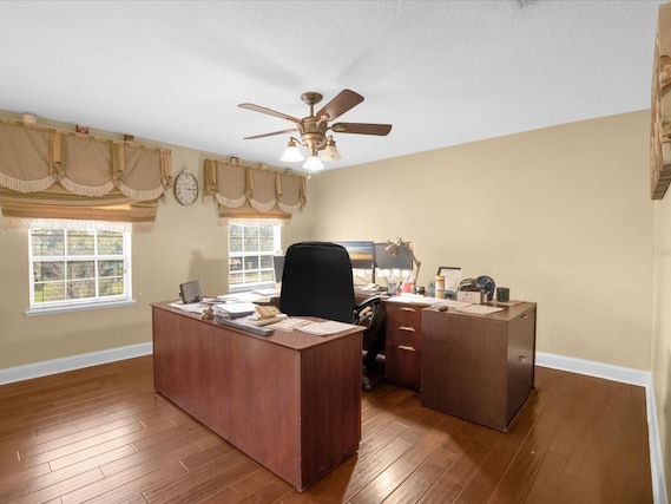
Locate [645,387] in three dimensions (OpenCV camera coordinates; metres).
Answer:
(2.65, 1.16, 3.07)

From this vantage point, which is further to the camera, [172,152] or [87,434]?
[172,152]

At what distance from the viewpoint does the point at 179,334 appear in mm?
2457

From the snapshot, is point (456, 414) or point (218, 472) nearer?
point (218, 472)

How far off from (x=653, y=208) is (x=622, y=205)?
0.24 m

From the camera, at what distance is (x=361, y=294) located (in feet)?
11.1

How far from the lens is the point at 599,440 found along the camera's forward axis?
7.37 ft

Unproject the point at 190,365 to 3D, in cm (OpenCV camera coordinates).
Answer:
(-103, 80, 238)

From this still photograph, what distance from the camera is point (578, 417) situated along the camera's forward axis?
2546 millimetres

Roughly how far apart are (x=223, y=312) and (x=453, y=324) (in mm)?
1561

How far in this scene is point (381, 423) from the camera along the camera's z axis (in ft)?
7.91

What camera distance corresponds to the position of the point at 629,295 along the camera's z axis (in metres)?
3.19

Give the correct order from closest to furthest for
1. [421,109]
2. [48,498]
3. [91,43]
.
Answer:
1. [48,498]
2. [91,43]
3. [421,109]

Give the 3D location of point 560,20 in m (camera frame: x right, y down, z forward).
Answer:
(1.18, -1.22, 1.87)

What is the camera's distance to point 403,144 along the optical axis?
4111mm

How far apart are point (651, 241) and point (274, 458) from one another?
3496mm

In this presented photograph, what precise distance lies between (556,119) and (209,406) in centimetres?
386

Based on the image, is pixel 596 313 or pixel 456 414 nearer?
pixel 456 414

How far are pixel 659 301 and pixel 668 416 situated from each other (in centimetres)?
92

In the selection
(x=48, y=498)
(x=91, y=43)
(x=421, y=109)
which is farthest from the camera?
(x=421, y=109)

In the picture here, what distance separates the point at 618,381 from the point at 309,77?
3694 millimetres

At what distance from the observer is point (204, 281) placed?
4300 mm

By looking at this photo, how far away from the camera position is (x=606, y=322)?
3288 millimetres
